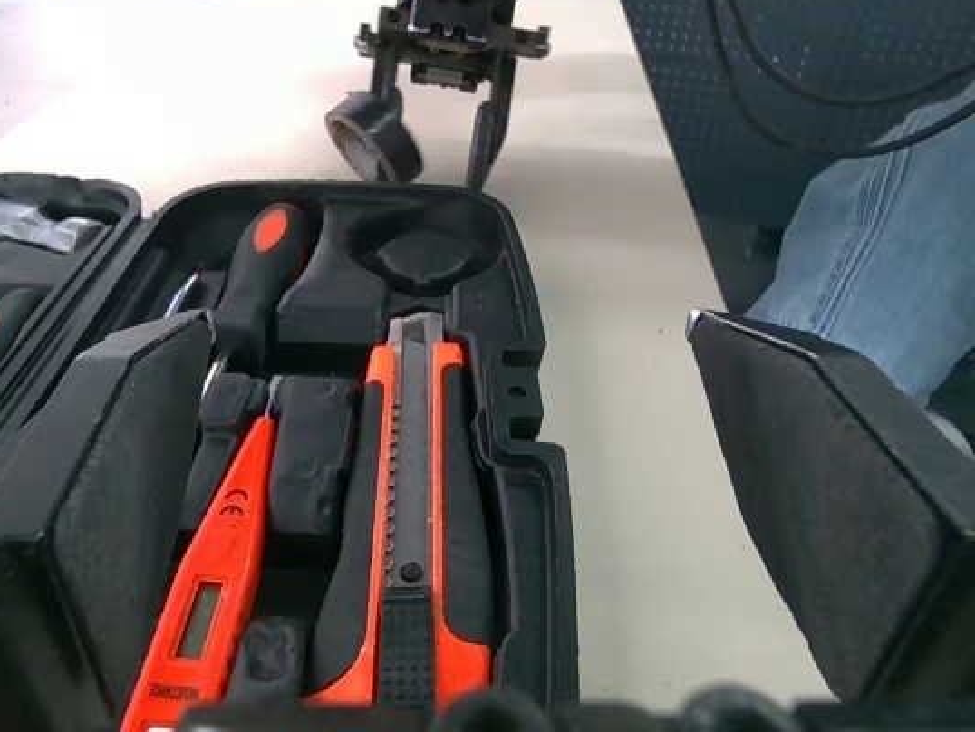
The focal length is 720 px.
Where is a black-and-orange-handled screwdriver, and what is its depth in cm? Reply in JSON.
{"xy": [187, 667], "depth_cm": 14.3}
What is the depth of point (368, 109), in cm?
31.2
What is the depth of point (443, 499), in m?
0.173
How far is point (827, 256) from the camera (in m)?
0.753
